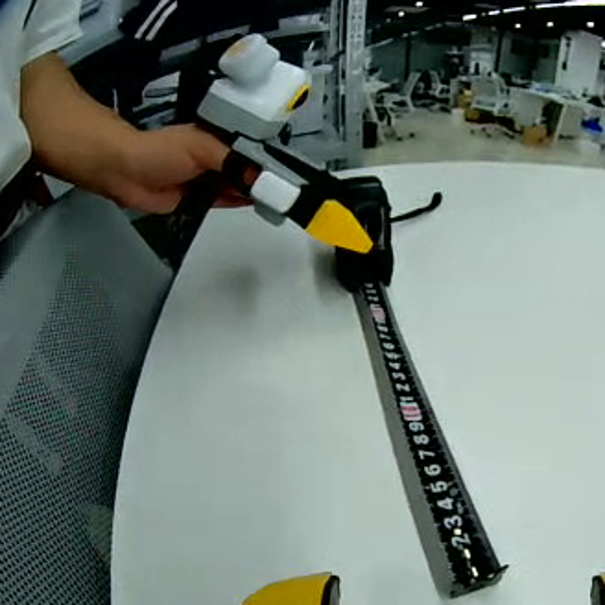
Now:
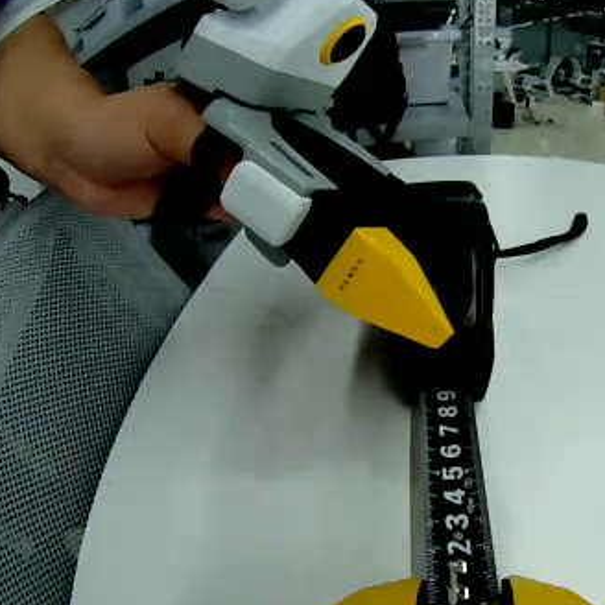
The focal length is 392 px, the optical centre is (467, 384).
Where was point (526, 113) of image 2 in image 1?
[388, 130]
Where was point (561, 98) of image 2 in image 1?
[421, 111]
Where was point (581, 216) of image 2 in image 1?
[438, 194]
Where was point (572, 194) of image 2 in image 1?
[432, 185]
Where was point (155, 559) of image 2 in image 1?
[205, 397]
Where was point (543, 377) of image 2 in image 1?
[425, 270]
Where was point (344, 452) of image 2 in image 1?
[322, 315]
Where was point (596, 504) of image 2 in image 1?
[466, 314]
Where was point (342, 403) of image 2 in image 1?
[313, 297]
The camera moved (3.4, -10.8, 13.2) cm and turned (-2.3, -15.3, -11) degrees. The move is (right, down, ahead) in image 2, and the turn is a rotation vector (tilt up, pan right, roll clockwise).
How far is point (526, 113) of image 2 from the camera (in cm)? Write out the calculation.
In image 1: (388, 130)
Lens distortion: too large to triangulate
Depth ≈ 330.6 cm
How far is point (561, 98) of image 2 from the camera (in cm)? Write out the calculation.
In image 1: (421, 111)
Lens distortion: too large to triangulate
Depth ≈ 384.2 cm
